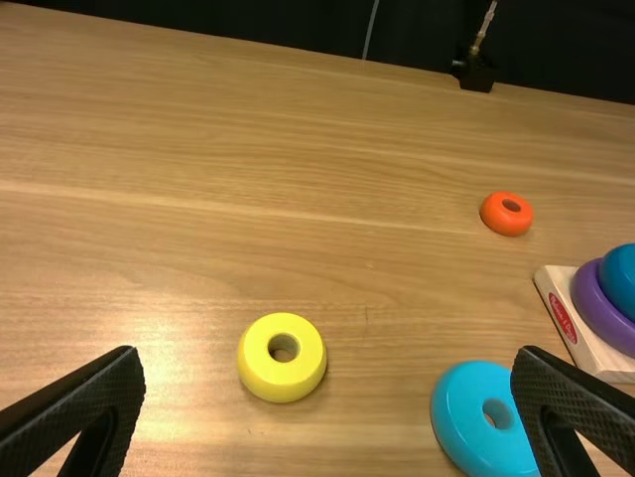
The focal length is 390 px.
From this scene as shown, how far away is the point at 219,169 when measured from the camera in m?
0.332

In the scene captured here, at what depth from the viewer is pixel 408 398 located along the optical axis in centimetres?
21.7

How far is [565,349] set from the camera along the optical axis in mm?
260

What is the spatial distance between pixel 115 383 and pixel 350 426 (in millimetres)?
157

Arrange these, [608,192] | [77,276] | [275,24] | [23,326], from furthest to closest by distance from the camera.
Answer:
[275,24]
[608,192]
[77,276]
[23,326]

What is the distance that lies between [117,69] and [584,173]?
541 mm

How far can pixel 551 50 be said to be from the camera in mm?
671

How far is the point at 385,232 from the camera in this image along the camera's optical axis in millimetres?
312

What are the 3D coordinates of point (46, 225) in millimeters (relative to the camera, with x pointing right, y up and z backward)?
(-185, 8, -259)

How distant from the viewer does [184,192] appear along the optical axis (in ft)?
1.003

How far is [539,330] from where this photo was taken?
26.8 centimetres

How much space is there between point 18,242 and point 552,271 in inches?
14.47

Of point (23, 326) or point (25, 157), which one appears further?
point (25, 157)

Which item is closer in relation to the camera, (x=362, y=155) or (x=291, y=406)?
(x=291, y=406)

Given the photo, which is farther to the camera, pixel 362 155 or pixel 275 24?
pixel 275 24

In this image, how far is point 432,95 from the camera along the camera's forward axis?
0.518 meters

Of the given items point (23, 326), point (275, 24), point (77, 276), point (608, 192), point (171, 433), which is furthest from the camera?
point (275, 24)

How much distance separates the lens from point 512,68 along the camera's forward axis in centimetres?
69.1

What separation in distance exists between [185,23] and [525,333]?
58.0 cm

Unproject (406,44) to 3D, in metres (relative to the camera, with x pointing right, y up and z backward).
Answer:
(0.129, 0.292, -0.586)

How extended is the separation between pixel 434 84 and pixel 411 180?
0.825 ft

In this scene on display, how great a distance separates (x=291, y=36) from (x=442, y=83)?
0.233 m

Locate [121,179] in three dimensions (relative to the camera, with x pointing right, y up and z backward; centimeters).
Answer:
(-15.7, 4.5, -30.4)
